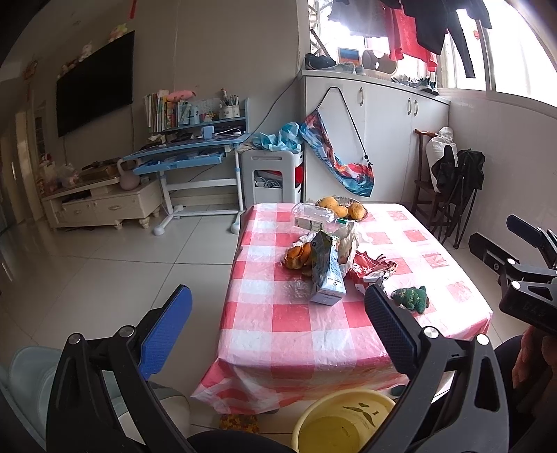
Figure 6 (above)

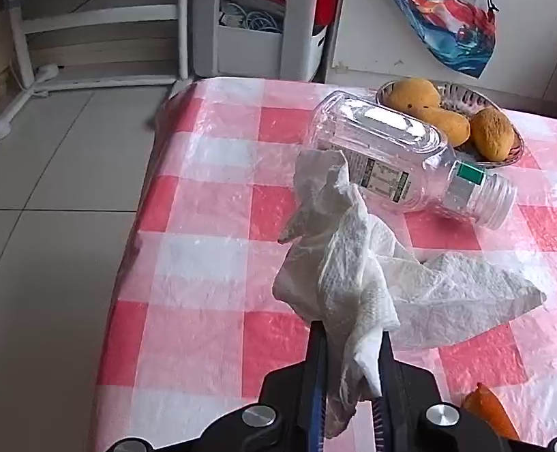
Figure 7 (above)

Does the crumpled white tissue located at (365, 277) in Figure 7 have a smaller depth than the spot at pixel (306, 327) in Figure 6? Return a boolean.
true
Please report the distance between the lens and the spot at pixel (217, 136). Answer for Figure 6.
46.6 in
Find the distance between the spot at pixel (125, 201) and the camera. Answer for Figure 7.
35.7 in
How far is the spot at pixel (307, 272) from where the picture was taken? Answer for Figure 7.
5.4 in
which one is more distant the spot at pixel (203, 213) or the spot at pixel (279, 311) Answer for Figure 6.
the spot at pixel (203, 213)
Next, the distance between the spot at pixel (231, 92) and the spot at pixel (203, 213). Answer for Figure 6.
36.5 in
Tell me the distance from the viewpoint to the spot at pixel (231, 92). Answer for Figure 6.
51.5 in
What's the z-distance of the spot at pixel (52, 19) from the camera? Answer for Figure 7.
42.0 in
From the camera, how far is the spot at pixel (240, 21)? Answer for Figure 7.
42.6 in
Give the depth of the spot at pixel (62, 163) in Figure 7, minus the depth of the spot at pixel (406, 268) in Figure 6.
24.2 in
